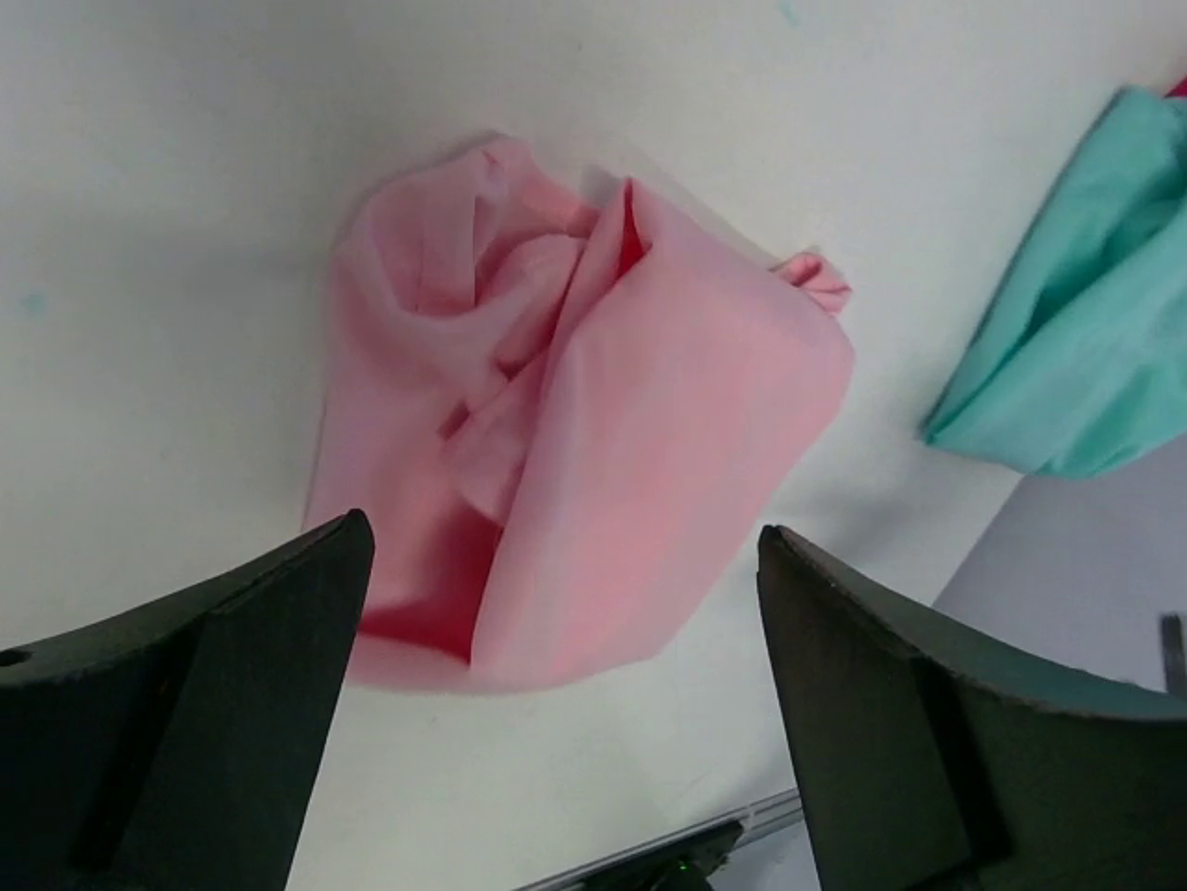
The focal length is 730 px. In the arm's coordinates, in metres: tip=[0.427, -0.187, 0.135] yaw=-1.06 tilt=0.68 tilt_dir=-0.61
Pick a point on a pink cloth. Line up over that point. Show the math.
Pink cloth: pixel (579, 394)
Spot straight below the gripper: (362, 341)
Error right in the image ≈ 0.057 m
Error up in the image ≈ -0.021 m
Image right, in the arm's axes = (cos(yaw), sin(yaw)) = (cos(-1.06), sin(-1.06)) = (0.489, -0.872)
Image up, in the arm's axes = (-sin(yaw), cos(yaw)) = (0.872, 0.489)
Move = error right × image right + error up × image up = 0.057 × (0.489, -0.872) + (-0.021) × (0.872, 0.489) = (0.010, -0.060) m
New position = tip + move = (0.427, -0.187) + (0.010, -0.060) = (0.437, -0.247) m
Distance to move = √(0.010² + (-0.060)²) = 0.061 m
Lined up before the move (within 0.02 m)? 0.061 ≥ 0.02, so no
